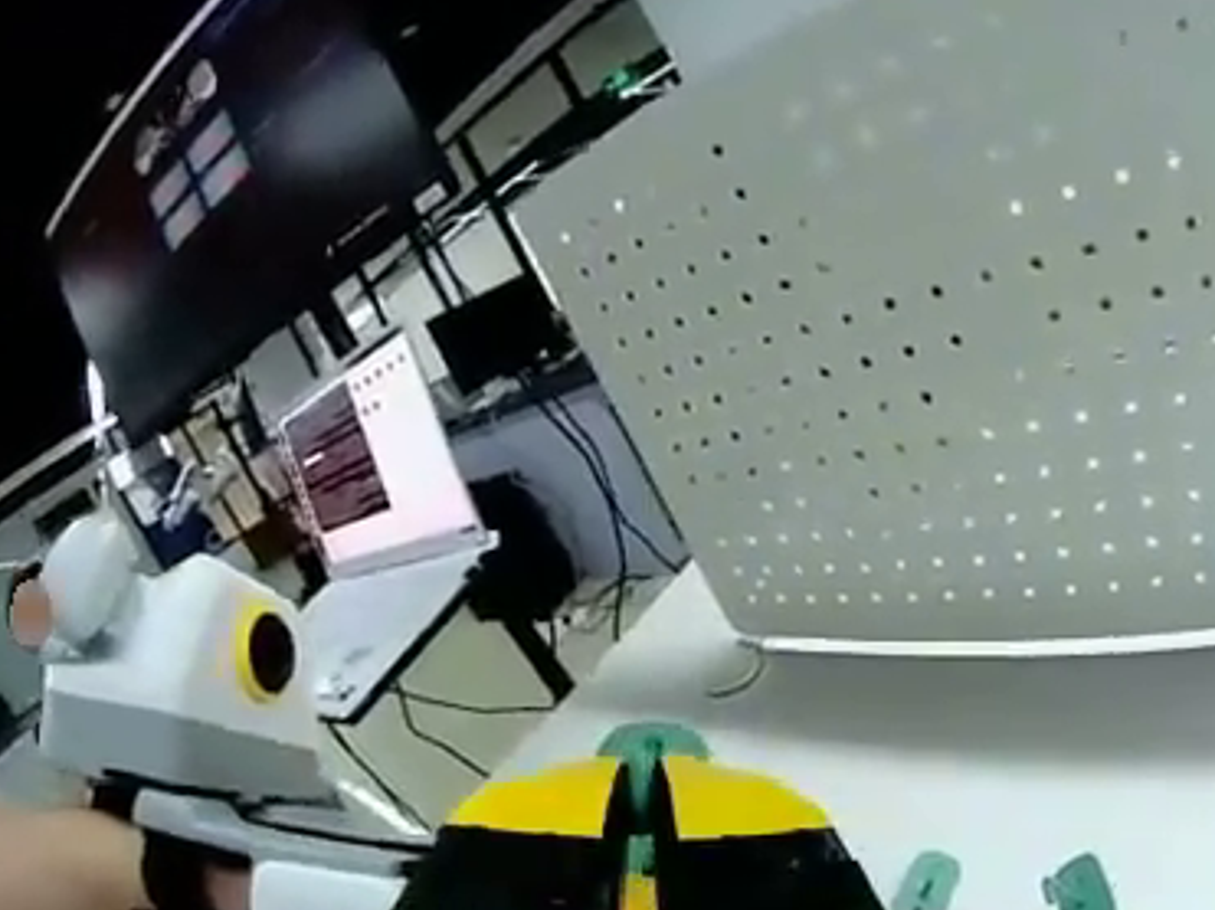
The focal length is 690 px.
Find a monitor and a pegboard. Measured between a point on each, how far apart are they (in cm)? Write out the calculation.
Monitor: at (505, 332), depth ≈ 289.6 cm
Pegboard: at (1154, 270), depth ≈ 22.5 cm
Gap in the image plane ≈ 84.0 cm
Depth gap = 289.6 − 22.5 = 267.1 cm
Straight-line distance = √(gap in the image plane² + depth gap²) = √(84.0² + 267.1²) = 280.0 cm
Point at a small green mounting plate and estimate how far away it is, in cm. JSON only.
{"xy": [1082, 891], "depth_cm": 20.0}
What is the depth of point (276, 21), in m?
0.500
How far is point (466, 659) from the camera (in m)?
2.533
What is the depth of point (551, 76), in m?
3.764
